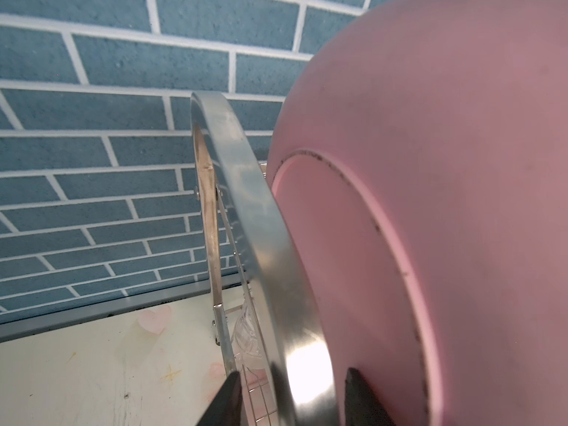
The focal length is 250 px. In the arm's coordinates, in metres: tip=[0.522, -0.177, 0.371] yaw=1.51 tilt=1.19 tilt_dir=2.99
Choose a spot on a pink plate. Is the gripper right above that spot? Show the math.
Pink plate: at (483, 188)
Where the gripper would land: (290, 381)
Offset right in the picture ~ 0.021 m
Offset up in the picture ~ 0.015 m
Picture right, in the arm's axes = (cos(yaw), sin(yaw)) = (cos(1.51), sin(1.51)) = (0.061, 0.998)
Picture up, in the arm's axes = (-sin(yaw), cos(yaw)) = (-0.998, 0.061)
Move = offset right * picture right + offset up * picture up = 0.021 * (0.061, 0.998) + 0.015 * (-0.998, 0.061) = (-0.014, 0.022) m
New position = tip + move = (0.522, -0.177) + (-0.014, 0.022) = (0.508, -0.155) m
Distance to move = sqrt((-0.014)**2 + 0.022**2) = 0.026 m
Lined up (within 0.02 m)? 0.026 >= 0.02, so no
